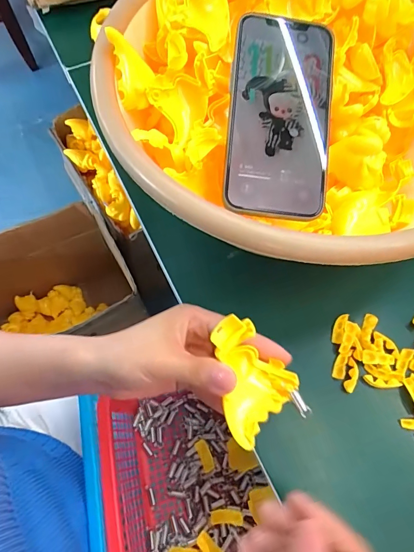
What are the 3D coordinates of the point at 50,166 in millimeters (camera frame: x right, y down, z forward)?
(-601, -421, 1368)

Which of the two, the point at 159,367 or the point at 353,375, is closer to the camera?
the point at 159,367

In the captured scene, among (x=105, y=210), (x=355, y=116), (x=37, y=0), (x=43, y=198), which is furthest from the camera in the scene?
(x=43, y=198)

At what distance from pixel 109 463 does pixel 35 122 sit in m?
1.489

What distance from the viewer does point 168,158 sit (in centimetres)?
28.3

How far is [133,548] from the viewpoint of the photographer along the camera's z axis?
339mm

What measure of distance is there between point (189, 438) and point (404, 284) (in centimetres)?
32.5

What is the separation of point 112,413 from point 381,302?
35.6cm

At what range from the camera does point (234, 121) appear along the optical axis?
0.891ft

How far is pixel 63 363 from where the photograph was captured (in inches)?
10.29

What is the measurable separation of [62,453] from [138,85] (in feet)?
1.218

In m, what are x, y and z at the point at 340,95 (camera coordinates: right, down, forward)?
(0.117, -0.158, 0.312)

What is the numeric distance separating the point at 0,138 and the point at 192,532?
5.115ft

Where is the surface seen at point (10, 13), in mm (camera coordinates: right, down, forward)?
(-787, -1049, 1426)

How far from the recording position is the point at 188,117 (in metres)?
0.320

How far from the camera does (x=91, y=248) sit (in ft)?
3.353

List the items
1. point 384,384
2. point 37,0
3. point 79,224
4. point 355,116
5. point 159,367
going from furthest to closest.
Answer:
point 79,224, point 37,0, point 355,116, point 384,384, point 159,367

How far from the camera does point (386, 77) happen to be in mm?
353

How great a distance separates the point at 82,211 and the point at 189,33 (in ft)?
1.984

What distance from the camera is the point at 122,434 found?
1.277ft

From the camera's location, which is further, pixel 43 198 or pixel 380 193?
pixel 43 198

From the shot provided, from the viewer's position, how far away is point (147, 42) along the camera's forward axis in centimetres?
34.5

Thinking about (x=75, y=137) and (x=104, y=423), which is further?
(x=75, y=137)
